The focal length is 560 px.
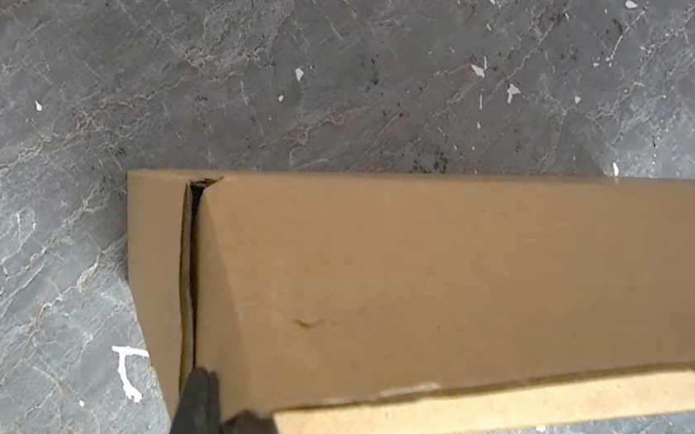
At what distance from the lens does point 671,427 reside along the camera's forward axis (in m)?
0.399

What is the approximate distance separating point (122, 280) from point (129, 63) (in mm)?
97

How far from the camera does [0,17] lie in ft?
0.732

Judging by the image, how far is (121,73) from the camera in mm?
250

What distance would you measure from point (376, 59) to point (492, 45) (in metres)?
0.077

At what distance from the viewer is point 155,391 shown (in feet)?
0.873

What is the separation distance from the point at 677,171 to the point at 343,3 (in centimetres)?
23.9

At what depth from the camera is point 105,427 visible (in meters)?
0.257

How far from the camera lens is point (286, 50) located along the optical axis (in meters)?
0.287

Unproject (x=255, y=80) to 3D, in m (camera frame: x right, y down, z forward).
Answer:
(-0.048, -0.066, 0.280)

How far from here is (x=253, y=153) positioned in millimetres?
282

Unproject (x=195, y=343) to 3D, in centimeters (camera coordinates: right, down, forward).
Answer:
(-3.0, 2.2, 11.0)

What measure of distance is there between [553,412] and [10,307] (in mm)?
220

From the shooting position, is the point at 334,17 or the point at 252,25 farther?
the point at 334,17

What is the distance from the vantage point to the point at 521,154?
353mm

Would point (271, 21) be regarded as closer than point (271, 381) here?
No
